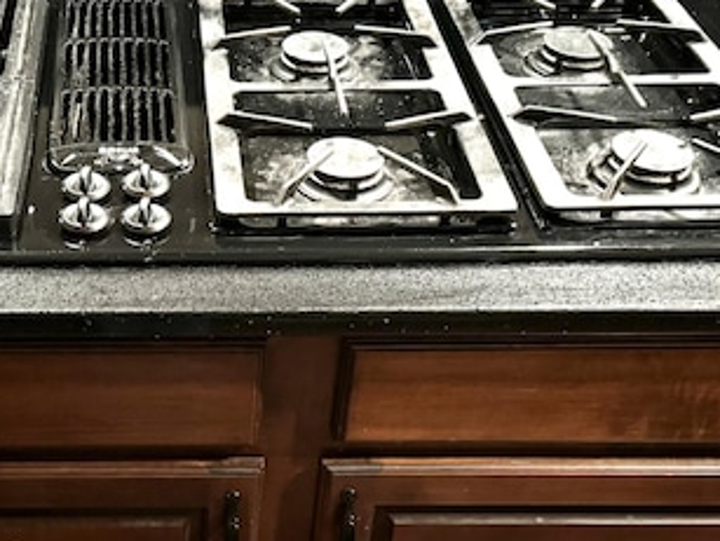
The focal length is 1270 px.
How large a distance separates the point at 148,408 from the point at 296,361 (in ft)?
0.43

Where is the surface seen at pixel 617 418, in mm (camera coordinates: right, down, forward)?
(222, 128, 1102)

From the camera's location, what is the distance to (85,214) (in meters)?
1.01

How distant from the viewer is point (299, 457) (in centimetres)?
112

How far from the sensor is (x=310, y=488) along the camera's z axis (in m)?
1.14

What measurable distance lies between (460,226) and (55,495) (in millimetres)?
426

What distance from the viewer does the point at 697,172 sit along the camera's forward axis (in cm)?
115

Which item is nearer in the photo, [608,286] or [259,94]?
[608,286]

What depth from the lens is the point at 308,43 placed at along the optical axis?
128 centimetres

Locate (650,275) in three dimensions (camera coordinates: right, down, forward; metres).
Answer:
(0.23, 0.00, 1.03)

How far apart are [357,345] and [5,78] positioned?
17.0 inches

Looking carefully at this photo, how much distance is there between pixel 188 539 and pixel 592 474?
0.37 meters

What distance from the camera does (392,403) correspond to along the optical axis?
107cm

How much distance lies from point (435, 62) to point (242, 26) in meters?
0.22

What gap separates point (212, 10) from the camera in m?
1.32

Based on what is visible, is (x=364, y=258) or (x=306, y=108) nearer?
(x=364, y=258)

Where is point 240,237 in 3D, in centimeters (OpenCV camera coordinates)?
(-10, -3, 103)

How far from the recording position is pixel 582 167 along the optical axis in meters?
1.15

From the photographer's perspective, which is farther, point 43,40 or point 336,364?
point 43,40

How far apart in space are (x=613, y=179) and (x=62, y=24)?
0.59 metres

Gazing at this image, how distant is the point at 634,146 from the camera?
3.74 feet
